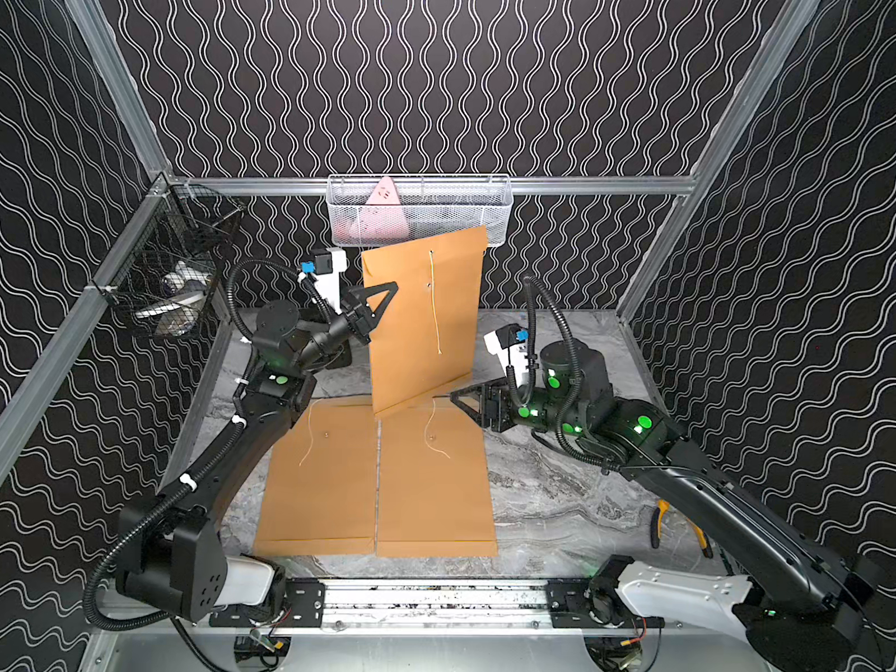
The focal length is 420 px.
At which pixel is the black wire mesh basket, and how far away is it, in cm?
(163, 282), 85.0 cm
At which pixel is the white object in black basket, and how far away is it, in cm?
(184, 288), 87.1 cm
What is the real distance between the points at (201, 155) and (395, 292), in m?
0.604
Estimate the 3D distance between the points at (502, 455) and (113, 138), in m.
1.023
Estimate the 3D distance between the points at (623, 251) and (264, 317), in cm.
97.1
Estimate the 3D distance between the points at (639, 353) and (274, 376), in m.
1.045
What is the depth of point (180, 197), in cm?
95.1
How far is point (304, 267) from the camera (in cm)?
58.2
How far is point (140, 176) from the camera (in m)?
0.881
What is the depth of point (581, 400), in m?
0.492
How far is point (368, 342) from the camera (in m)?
0.625
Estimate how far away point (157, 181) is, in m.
0.908
